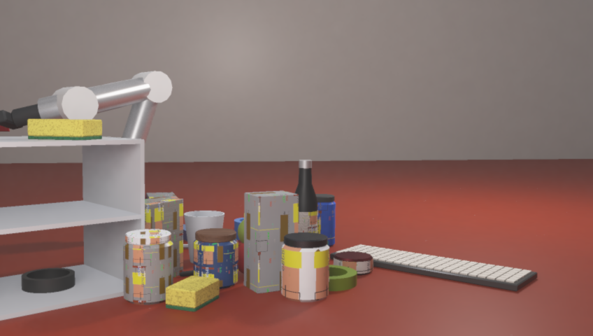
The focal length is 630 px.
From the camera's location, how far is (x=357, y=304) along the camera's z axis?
112.0 centimetres

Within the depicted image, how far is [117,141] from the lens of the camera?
1.13 m

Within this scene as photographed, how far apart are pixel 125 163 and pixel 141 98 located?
17.46 inches

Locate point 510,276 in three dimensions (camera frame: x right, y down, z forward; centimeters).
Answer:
(43.1, 21.7, 126.9)

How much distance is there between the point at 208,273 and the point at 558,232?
3.787ft

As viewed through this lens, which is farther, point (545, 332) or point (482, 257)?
point (482, 257)

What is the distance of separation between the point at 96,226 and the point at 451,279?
0.74 meters

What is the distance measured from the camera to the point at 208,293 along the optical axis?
1107 mm

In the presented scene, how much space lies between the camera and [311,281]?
112.4 cm

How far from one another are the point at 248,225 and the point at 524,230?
1.03 m

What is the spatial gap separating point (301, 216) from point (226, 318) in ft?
1.44

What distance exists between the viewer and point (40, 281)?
1.14 m

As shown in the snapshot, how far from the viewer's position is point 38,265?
1.38 metres

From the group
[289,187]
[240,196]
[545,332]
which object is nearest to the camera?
[545,332]

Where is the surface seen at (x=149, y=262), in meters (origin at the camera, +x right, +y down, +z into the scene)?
(-0.255, 0.163, 1.094)

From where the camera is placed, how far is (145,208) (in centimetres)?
122.3

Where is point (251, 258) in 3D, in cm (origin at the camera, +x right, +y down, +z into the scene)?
(-8.6, 17.3, 120.2)

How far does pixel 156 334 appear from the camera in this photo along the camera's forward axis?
0.96m

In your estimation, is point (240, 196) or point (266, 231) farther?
point (240, 196)

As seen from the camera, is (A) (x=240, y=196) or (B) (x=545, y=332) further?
(A) (x=240, y=196)

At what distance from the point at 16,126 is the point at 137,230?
509 mm

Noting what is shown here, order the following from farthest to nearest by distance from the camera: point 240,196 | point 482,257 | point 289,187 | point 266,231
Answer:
1. point 289,187
2. point 240,196
3. point 482,257
4. point 266,231

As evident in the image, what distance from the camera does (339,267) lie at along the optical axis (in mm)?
1299
